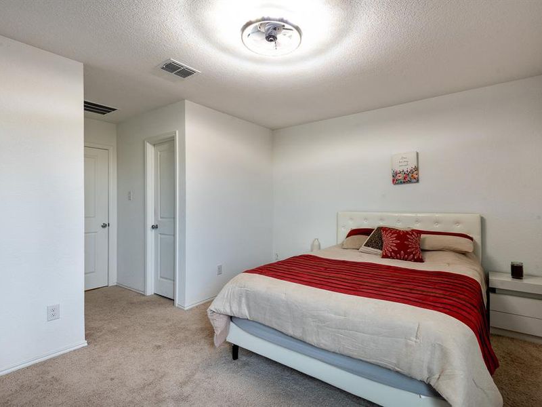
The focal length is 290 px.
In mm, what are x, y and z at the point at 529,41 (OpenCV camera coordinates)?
(1927, -1204, 2050)

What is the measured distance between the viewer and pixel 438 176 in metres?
3.16

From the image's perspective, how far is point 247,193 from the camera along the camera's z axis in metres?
4.19

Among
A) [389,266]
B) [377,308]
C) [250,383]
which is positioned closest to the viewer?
[377,308]

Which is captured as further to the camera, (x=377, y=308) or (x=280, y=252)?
(x=280, y=252)

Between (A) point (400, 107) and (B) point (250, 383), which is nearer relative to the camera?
(B) point (250, 383)

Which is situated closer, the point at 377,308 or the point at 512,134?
the point at 377,308

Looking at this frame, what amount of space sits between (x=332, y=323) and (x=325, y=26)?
189 cm

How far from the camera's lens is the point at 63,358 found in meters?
2.30

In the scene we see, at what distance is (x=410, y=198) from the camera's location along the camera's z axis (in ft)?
10.9

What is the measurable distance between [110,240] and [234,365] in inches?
120

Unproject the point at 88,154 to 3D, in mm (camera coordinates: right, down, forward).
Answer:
(-2528, -683, 4080)

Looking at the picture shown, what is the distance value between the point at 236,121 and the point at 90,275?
2.94 m

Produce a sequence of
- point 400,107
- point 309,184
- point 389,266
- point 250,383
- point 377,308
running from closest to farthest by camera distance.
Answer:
point 377,308
point 250,383
point 389,266
point 400,107
point 309,184

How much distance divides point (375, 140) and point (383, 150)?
0.16m

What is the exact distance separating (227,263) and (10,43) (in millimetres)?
2910

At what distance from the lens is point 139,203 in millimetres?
3961

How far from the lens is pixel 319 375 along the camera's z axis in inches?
66.8

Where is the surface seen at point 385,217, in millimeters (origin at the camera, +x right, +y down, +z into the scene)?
(1398, 168, 3413)

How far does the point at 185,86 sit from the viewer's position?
2.97m

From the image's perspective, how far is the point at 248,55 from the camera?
2344 mm

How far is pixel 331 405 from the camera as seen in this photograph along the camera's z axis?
169 centimetres

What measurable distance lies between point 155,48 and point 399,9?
1.77m
